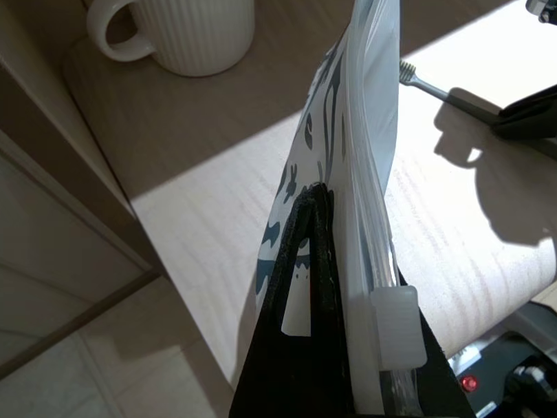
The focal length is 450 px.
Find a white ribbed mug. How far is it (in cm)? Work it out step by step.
Location: (187, 16)
Endpoints: (86, 19), (254, 19)
Apparent span = 254 - 86 = 168 px
Actual span ≈ 11.7 cm
Distance from the camera = focal length · actual span / apparent span = 450 · 11.7 / 168 = 31.3 cm
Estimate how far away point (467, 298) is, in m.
0.31
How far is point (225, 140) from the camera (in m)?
0.34
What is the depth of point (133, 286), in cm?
104.5
